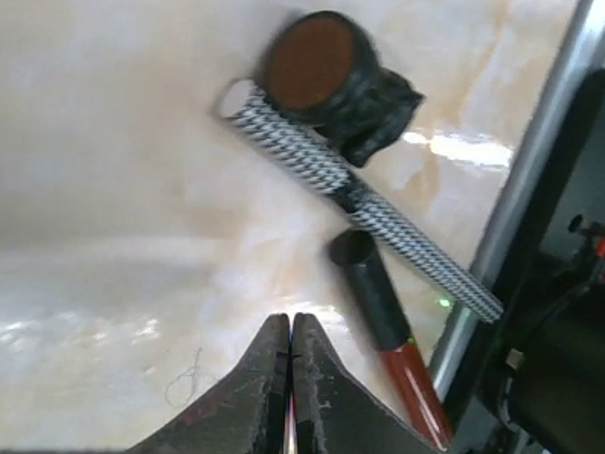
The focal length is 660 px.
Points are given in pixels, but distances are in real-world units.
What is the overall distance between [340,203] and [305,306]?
0.112 feet

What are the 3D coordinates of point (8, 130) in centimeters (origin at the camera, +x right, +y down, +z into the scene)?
(-5.5, -1.8, 12.3)

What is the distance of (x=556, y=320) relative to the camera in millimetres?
220

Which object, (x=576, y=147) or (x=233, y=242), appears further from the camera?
(x=576, y=147)

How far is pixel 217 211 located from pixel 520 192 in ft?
0.356

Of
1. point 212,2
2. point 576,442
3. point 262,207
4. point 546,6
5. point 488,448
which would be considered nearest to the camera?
point 212,2

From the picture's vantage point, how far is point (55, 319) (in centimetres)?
14.5

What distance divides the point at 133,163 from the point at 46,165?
0.69 inches

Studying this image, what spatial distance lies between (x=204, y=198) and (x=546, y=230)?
0.406ft

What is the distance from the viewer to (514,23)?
0.583ft

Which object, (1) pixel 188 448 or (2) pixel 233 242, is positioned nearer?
(1) pixel 188 448

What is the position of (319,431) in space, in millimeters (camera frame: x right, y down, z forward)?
(2, 25, 82)

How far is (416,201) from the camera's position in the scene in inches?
7.45

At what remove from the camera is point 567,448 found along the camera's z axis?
20.8 centimetres

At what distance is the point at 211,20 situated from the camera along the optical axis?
134 mm

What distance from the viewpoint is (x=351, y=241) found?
17.7 centimetres

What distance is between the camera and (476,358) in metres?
0.234

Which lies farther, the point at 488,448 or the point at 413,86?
the point at 488,448

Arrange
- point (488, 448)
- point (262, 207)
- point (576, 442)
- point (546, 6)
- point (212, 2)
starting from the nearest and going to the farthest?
point (212, 2), point (262, 207), point (546, 6), point (576, 442), point (488, 448)

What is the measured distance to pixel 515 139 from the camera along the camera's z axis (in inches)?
7.87

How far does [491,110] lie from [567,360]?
0.086 m

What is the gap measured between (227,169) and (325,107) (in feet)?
0.100

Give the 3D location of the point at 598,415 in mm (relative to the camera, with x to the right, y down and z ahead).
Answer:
(91, 58, 199)
